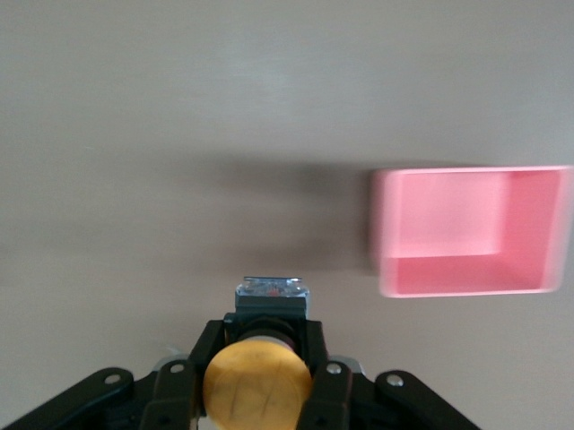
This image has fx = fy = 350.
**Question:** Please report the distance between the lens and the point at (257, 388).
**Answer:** Approx. 11.6 cm

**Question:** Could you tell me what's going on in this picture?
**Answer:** A camera looks down past a black robot gripper at a plain grey surface. A round, yellowish wooden-looking object sits at the gripper, and a pink rectangular container lies off to the right. A soft shadow stretches to the left of the container.

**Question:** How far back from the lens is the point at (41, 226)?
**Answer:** Approx. 34.2 cm

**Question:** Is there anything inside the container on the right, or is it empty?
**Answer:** It looks empty.

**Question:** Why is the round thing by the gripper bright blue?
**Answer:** It's not blue; it's yellowish.

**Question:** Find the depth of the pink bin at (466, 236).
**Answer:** Approx. 35.5 cm

